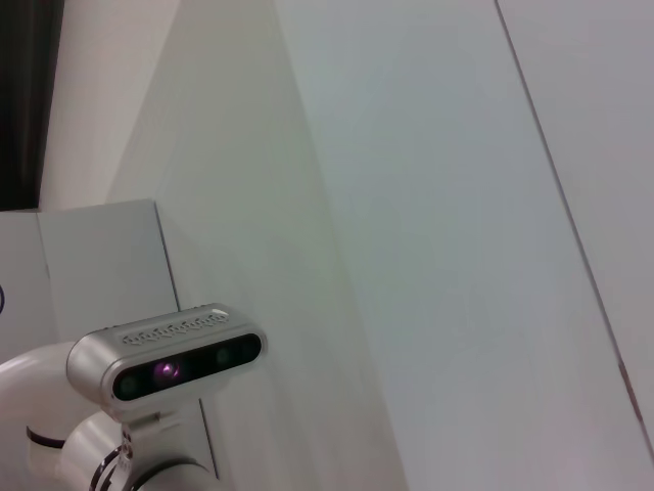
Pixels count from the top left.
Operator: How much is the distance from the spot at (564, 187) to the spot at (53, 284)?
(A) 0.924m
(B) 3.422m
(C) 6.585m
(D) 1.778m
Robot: D
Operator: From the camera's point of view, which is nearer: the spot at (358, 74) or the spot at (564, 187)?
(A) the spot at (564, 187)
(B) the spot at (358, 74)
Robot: A
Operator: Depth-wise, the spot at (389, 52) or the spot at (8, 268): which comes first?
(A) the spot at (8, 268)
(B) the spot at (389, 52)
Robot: B
